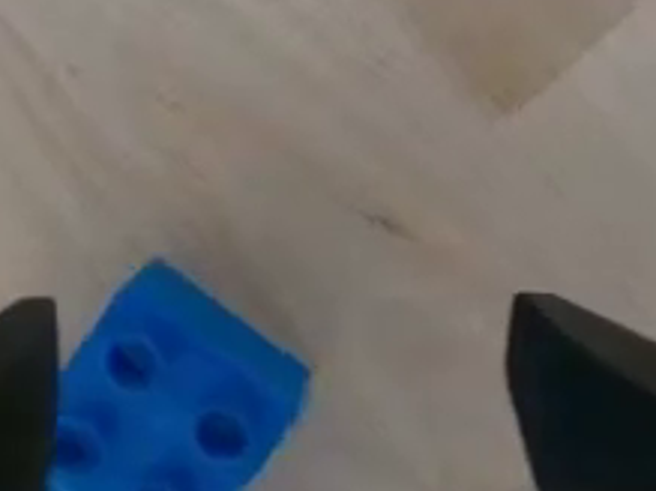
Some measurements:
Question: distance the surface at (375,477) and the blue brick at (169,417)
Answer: 4.1 centimetres

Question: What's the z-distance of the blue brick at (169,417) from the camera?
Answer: 13.2 centimetres

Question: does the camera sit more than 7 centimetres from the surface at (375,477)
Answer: Yes

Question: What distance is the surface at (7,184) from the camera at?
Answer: 15.3 centimetres

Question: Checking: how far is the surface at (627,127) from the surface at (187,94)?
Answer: 6.5 centimetres

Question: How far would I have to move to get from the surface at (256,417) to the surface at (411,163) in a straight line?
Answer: 4.4 centimetres

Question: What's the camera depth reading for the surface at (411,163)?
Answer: 14.7 centimetres

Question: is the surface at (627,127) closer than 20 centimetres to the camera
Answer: Yes

